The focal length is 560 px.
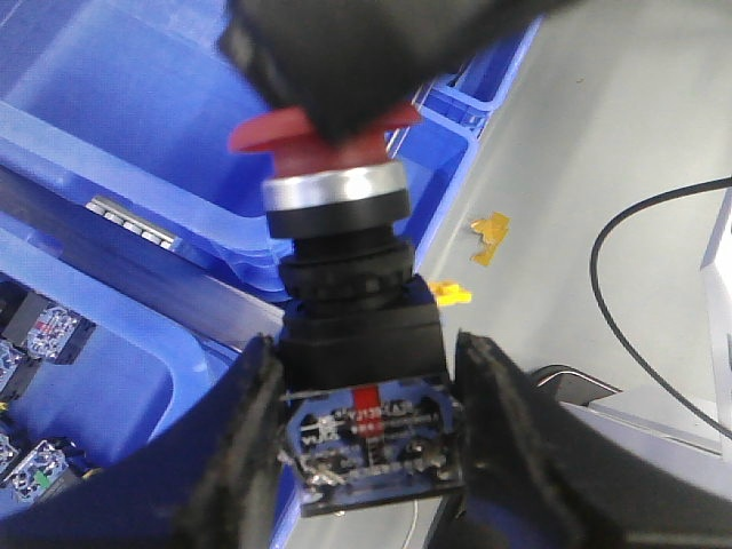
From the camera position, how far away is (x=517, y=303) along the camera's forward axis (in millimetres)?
1124

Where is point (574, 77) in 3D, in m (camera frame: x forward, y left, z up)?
(1.277, -0.467, 0.390)

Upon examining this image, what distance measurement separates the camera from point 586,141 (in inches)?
48.23

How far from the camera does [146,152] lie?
41.6 centimetres

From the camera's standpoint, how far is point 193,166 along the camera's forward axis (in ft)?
1.366

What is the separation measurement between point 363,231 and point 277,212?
1.7cm

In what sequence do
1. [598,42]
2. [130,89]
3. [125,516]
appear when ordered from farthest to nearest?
[598,42] → [130,89] → [125,516]

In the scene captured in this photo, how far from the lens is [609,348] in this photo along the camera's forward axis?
108.7 cm

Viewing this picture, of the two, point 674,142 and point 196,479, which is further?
point 674,142

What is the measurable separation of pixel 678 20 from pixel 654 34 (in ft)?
0.234

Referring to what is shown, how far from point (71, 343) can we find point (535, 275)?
0.938 meters

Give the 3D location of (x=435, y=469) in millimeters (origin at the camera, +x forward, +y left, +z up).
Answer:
(113, -14, -44)

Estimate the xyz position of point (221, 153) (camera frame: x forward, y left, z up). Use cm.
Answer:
(42.1, 10.8, 7.2)

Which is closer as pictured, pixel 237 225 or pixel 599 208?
pixel 237 225

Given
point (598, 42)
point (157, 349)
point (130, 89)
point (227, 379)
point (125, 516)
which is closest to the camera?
point (125, 516)

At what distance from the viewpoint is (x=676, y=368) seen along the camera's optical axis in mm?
1080

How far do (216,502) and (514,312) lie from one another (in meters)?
1.103

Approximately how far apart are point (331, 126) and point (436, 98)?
2.775 feet

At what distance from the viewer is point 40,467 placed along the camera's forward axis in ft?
1.108

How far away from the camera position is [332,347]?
10.6cm

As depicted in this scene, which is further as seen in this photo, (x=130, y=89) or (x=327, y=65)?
(x=130, y=89)

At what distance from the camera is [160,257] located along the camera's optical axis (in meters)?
0.395

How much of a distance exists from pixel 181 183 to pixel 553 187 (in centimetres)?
94.9
